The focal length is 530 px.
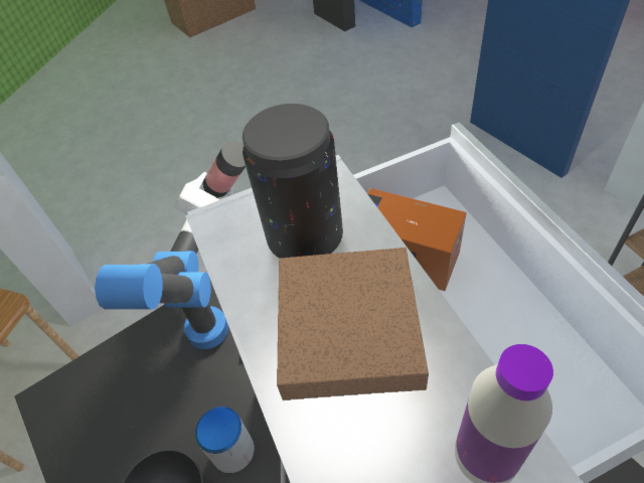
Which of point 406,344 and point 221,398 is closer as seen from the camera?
point 406,344

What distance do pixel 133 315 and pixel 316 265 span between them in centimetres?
181.2

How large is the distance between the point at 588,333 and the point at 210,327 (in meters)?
0.676

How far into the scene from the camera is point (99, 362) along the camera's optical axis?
41.27 inches

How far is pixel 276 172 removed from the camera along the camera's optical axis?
1.525ft

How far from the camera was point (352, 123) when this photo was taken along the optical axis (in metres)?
2.792

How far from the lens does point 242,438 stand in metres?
0.833

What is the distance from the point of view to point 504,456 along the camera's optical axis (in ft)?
1.156

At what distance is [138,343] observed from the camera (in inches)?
42.03

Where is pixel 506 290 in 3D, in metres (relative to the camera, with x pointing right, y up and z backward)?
(0.228, -0.060, -0.653)

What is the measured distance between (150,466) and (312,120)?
68.8cm

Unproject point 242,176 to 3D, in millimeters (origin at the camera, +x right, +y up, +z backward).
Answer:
(-396, 321, -2610)

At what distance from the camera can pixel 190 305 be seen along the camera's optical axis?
93.5 cm

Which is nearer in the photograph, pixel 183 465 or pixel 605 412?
pixel 605 412

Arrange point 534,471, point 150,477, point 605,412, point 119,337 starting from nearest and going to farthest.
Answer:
point 534,471 < point 605,412 < point 150,477 < point 119,337

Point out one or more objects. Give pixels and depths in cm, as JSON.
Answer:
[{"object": "box", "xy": [348, 326], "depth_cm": 47.5}, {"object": "jar", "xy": [294, 179], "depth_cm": 46.6}, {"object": "can", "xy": [224, 440], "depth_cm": 81.5}, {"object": "bottle", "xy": [224, 169], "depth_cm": 105.8}]

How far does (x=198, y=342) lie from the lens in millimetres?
1020

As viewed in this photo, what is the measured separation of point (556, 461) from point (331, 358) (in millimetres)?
196
